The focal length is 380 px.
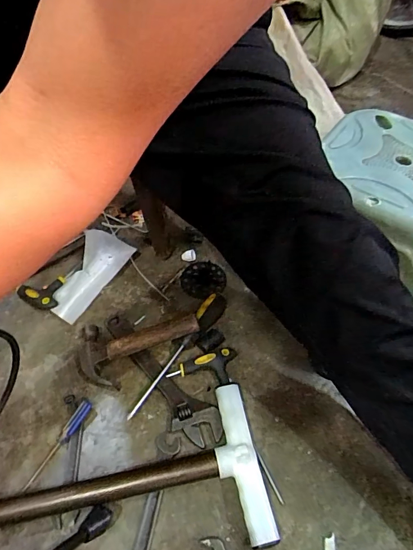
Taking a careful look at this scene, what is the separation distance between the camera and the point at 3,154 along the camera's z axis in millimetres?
194

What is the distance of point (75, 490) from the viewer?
0.415 m

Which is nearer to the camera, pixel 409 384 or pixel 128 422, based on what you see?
pixel 409 384

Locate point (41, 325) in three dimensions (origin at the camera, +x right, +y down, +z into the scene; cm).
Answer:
(-25.9, 7.9, 59.0)

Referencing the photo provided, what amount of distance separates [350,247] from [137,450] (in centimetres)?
35.4

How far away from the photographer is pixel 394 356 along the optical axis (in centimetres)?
34.1

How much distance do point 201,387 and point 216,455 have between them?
104 mm

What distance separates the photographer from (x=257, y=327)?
0.584 metres

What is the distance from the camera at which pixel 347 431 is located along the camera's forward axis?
0.489 meters

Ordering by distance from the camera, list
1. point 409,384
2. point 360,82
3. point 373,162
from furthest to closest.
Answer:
point 360,82, point 373,162, point 409,384

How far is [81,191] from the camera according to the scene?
0.200m

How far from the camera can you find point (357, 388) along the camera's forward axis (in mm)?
361

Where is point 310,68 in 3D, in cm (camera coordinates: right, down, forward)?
(23.0, -45.7, 84.5)

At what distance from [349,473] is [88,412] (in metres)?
0.336

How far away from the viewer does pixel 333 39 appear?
90.5 centimetres

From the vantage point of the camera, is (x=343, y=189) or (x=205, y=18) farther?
(x=343, y=189)

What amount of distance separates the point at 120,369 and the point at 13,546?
0.226m

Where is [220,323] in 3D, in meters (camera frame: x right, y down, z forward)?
(0.022, 0.075, 0.582)

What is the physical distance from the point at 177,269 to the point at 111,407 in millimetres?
248

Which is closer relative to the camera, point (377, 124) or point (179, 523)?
point (179, 523)

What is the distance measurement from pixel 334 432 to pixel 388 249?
10.15 inches

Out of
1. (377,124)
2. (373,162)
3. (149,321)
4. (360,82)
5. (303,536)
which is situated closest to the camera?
(303,536)

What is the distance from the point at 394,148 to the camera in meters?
0.479
